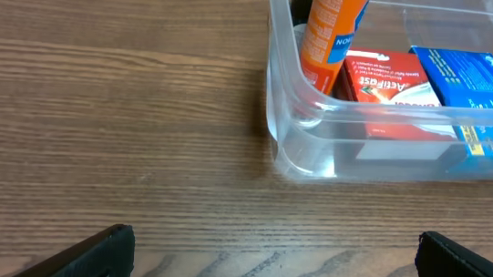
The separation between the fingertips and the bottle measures 12.1 centimeters.
